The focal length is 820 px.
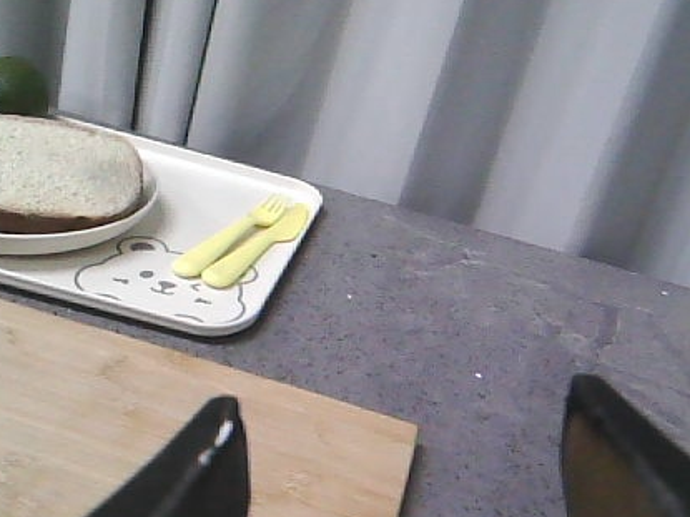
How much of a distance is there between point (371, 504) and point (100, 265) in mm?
275

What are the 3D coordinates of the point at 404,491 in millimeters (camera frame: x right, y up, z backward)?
(31, -119, -426)

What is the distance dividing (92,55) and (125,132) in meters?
0.08

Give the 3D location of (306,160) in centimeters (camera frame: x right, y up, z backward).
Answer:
(-3.9, 10.1, -84.1)

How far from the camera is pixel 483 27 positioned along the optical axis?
720 millimetres

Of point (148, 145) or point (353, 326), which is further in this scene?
point (148, 145)

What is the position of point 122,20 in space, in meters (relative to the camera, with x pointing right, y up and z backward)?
(-0.204, 0.219, -0.763)

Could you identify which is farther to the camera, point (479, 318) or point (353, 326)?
point (479, 318)

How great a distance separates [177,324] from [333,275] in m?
0.15

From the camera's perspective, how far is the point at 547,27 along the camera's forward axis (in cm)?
71.4

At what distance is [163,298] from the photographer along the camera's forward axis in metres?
0.56

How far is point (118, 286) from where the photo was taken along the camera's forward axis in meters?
0.56

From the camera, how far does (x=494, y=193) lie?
2.612ft

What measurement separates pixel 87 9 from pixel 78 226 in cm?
30.1

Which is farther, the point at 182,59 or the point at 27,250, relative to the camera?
the point at 182,59

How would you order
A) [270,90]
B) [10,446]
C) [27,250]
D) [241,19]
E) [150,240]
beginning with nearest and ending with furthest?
[10,446]
[27,250]
[150,240]
[241,19]
[270,90]

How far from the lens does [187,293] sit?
568 millimetres

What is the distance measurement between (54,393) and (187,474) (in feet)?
1.23

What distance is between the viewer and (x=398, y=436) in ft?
1.51

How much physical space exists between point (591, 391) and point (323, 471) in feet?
1.09

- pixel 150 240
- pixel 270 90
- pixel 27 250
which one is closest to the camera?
pixel 27 250

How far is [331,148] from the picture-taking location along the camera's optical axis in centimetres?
82.2

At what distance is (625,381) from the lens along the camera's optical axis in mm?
588
